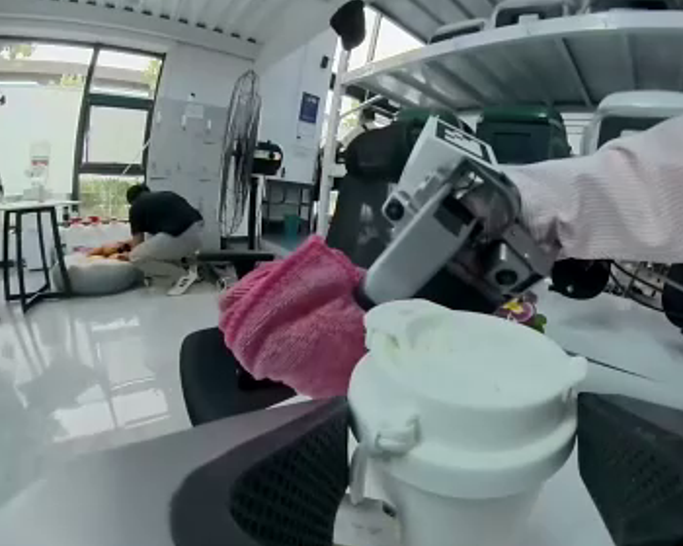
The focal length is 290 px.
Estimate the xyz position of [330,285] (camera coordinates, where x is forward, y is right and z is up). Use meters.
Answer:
(0.132, -0.005, -0.005)

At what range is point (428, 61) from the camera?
2.815ft

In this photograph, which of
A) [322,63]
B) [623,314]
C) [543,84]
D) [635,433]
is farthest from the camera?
[322,63]

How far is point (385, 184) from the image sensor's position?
0.88m

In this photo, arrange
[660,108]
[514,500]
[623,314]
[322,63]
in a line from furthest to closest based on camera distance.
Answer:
1. [322,63]
2. [623,314]
3. [660,108]
4. [514,500]

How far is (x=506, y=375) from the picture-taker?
71 millimetres

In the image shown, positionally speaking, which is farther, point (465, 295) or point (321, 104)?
point (321, 104)

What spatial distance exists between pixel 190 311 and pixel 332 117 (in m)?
1.91

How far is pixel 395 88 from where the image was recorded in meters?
1.25

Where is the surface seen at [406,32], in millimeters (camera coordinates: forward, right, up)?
(1360, 255, 1351)

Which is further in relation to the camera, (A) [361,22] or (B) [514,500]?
(A) [361,22]

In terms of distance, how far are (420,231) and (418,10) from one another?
1613 mm

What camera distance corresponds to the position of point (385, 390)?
7.8cm

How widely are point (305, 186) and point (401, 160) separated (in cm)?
403.3

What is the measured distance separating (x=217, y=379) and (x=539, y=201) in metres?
0.78

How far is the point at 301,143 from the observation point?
14.856 feet

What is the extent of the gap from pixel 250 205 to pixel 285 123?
132.87 inches

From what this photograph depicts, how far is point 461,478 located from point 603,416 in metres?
0.04

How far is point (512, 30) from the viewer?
574mm

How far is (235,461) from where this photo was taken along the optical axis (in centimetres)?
5.8

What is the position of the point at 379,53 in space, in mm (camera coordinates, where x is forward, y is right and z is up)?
(4006, 345, 3404)

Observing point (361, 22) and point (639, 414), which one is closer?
point (639, 414)

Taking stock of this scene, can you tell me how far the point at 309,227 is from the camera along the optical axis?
4.77m
